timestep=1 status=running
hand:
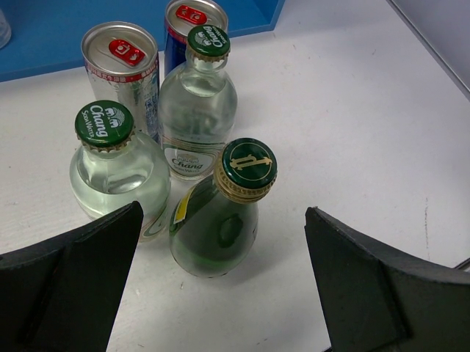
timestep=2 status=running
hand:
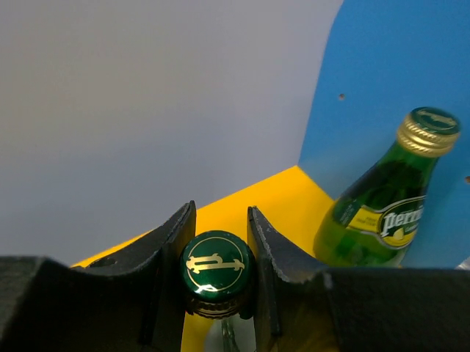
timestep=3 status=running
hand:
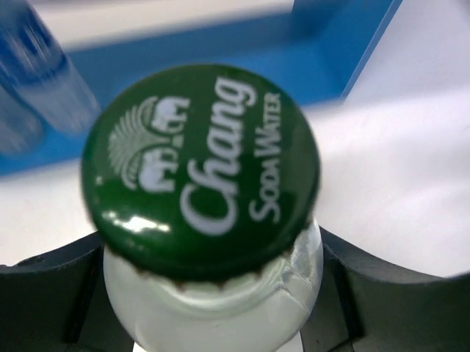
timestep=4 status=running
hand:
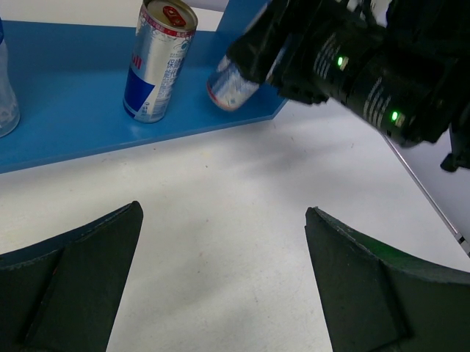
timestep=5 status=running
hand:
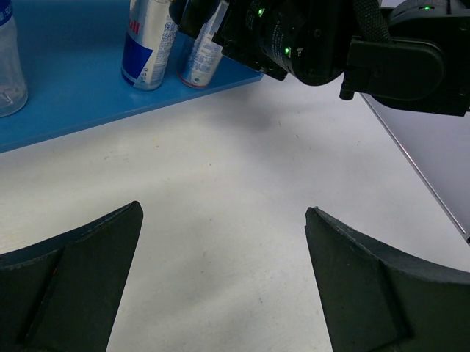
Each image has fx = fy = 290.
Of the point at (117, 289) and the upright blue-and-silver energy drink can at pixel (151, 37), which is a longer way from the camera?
The upright blue-and-silver energy drink can at pixel (151, 37)
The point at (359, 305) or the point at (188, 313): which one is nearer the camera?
The point at (359, 305)
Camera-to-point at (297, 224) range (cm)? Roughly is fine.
38 cm
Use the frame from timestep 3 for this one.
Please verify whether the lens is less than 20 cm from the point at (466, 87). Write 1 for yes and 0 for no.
0
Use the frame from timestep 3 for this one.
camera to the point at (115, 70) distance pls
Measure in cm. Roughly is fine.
42 cm
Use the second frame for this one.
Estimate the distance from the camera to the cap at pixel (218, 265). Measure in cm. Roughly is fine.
9 cm
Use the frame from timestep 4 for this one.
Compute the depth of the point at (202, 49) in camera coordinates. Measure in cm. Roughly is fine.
48 cm
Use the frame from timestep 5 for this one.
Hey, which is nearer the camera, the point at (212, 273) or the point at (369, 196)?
The point at (212, 273)
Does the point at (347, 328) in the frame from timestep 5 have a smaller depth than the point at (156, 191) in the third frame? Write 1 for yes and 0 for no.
0
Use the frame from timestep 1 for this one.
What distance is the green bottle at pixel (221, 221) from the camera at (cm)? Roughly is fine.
17 cm
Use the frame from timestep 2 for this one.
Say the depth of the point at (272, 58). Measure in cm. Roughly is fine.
25 cm
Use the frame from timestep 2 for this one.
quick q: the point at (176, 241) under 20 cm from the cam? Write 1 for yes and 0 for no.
1
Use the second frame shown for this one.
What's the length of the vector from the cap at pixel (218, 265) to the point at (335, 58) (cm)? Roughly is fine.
25 cm
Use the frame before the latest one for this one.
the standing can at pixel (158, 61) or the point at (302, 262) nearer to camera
The standing can at pixel (158, 61)
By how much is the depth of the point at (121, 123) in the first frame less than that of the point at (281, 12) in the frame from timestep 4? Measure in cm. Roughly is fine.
9 cm
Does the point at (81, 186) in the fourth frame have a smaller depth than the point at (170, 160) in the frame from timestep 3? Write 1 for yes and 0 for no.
0
